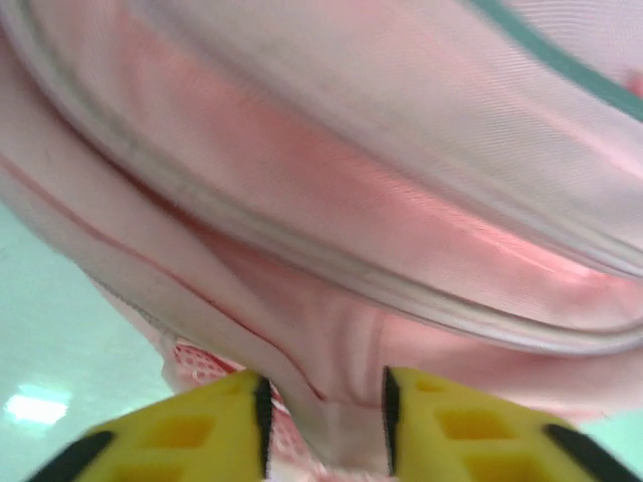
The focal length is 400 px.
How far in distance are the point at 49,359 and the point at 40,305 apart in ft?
0.074

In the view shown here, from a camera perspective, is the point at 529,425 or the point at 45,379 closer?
the point at 529,425

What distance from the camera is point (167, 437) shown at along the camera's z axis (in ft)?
0.221

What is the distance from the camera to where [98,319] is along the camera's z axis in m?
0.166

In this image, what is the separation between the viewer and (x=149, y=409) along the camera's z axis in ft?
0.231

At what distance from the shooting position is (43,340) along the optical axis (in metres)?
0.160

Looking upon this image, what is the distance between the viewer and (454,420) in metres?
0.071

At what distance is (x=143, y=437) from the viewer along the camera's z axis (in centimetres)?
6.2

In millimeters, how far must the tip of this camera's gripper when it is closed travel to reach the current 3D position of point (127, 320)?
114

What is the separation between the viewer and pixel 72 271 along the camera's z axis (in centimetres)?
16.3

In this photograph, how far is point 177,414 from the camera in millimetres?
71

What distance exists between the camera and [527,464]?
2.24 inches

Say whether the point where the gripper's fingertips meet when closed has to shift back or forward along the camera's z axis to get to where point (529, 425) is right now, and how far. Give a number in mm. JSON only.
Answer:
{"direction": "back", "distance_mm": 30}

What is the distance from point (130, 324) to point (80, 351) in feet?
0.071

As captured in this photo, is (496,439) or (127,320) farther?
(127,320)

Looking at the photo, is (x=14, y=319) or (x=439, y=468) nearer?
(x=439, y=468)

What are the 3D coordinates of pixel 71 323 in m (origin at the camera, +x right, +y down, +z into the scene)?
(-0.104, 0.035, 0.163)

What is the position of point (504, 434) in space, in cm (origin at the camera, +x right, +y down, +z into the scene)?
(2.9, 3.1, 6.3)

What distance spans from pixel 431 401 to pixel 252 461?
0.112 ft

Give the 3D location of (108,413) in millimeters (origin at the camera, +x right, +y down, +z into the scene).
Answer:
(-91, 74, 167)

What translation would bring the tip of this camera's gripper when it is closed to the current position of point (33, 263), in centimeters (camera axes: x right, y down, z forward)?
(-11.8, -2.5, 6.5)

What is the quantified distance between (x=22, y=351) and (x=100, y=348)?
2.8 centimetres

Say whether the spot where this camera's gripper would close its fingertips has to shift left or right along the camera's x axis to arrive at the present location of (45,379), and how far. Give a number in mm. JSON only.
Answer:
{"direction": "left", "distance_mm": 115}
